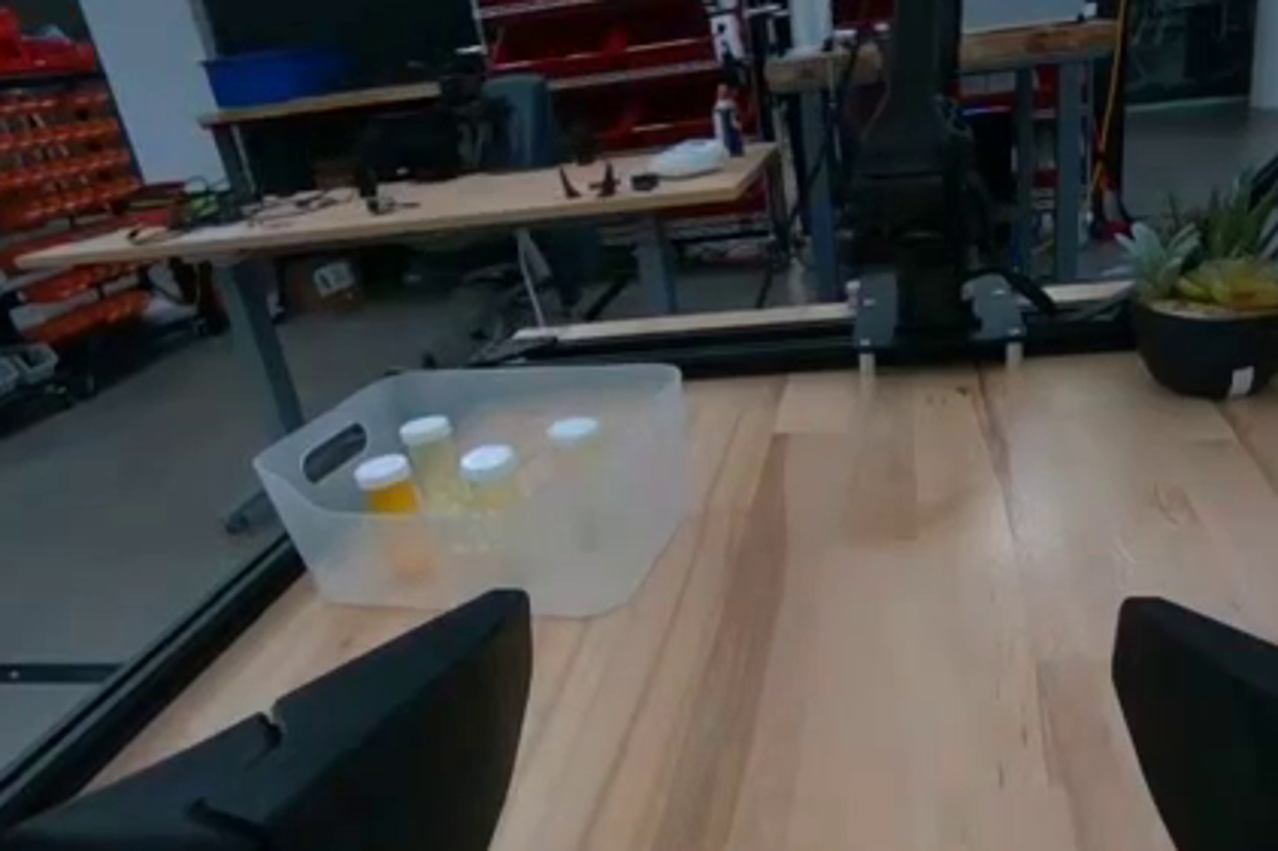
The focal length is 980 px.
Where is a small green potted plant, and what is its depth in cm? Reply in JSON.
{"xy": [1237, 316], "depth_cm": 58.4}
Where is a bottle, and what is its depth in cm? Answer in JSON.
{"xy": [428, 434], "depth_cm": 52.6}
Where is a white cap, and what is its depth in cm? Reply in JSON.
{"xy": [489, 464], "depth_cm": 48.4}
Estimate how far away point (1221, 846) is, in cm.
8.8
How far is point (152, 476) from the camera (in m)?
3.140
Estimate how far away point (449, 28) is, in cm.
414.8
